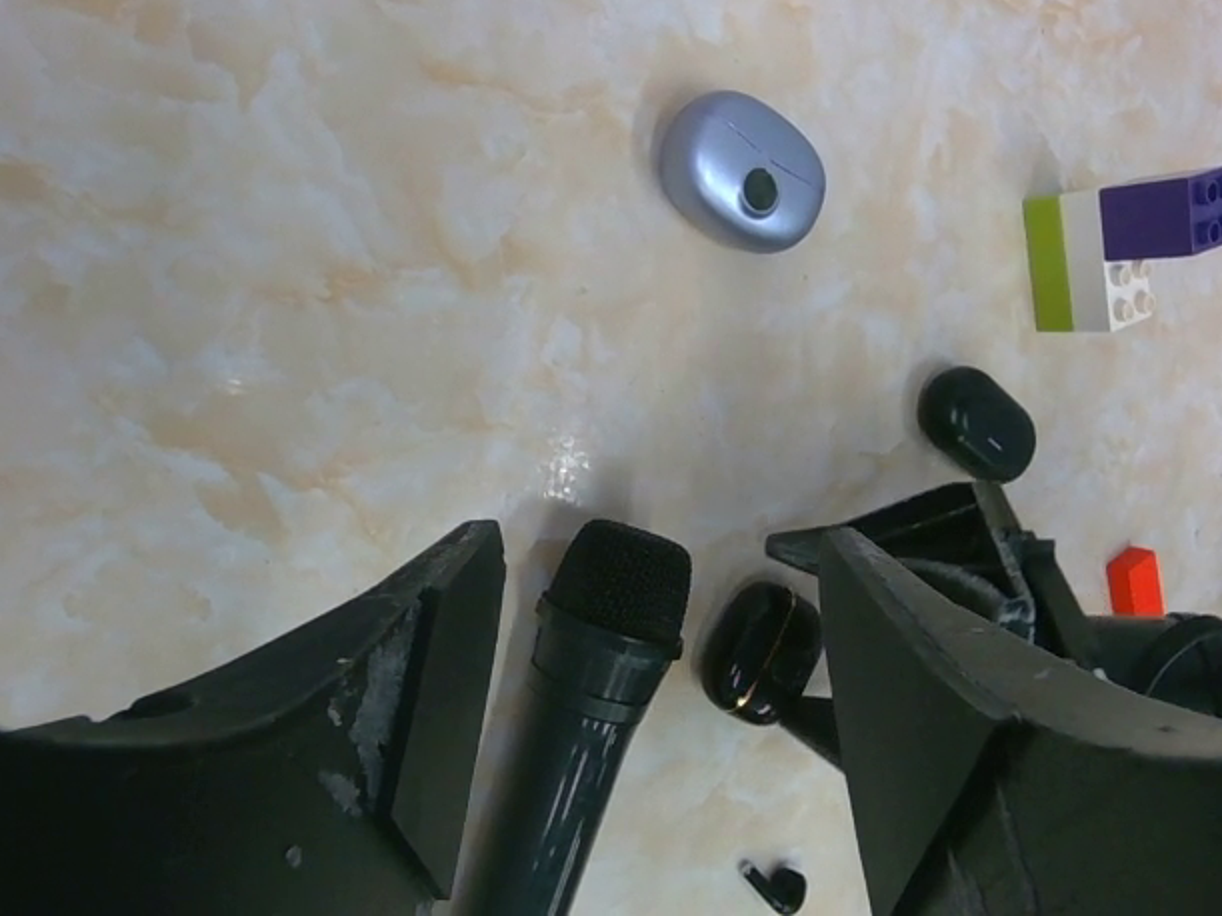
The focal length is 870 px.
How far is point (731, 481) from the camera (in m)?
0.338
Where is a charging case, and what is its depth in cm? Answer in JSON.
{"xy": [763, 651], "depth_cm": 32.4}
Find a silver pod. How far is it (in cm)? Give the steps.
Location: (743, 169)
Edges: (673, 121), (812, 225)
Span in pixels = √((812 − 673)² + (225 − 121)²) = 174 px
True span ≈ 6.2 cm
Depth = focal length × true span / span in pixels = 870 × 6.2 / 174 = 31.0 cm
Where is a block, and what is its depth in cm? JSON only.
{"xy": [1129, 247], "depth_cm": 37.0}
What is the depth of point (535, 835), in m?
0.273
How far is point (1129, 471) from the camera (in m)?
0.470
